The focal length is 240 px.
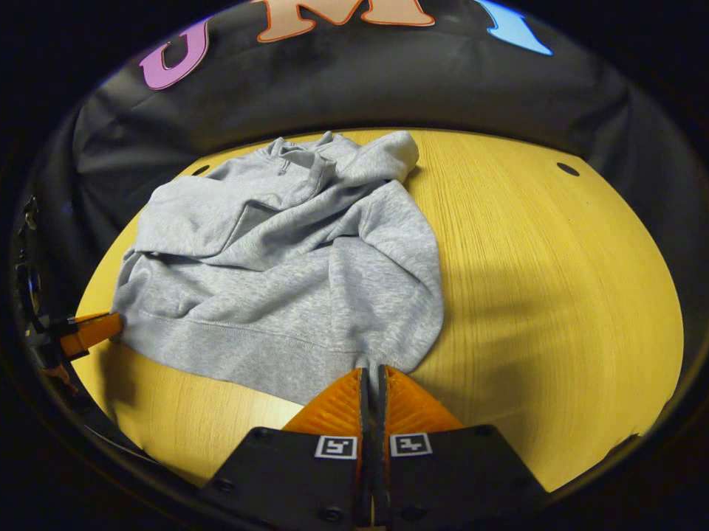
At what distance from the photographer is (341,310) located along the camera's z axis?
158mm

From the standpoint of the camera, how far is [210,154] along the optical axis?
532 mm

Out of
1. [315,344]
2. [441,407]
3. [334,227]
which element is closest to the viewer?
[441,407]

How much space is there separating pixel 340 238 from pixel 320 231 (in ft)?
0.060

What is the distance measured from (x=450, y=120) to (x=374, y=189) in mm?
404

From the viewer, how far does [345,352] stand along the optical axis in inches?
5.71

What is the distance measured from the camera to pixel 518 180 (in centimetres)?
27.8

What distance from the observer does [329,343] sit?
0.152 m

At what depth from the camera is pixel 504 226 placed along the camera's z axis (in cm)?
21.9

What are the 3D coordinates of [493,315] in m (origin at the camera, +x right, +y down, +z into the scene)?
(0.109, 0.044, 0.159)

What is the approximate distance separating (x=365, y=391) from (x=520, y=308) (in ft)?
0.477

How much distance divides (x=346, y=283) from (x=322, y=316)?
1.27 inches

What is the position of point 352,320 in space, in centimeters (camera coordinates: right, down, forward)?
(-0.1, 4.2, 15.5)

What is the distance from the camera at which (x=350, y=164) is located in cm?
20.9

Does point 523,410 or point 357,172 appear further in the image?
point 357,172

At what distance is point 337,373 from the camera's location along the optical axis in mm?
138

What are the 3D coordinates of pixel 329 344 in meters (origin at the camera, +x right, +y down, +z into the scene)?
(-0.017, 0.060, 0.151)

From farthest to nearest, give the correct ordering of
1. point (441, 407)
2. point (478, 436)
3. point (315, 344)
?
point (315, 344), point (441, 407), point (478, 436)

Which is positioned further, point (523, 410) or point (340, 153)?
point (340, 153)

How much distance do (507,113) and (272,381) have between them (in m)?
0.651

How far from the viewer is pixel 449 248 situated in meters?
0.210

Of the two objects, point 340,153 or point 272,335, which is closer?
point 272,335

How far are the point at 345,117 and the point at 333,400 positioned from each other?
0.573 metres
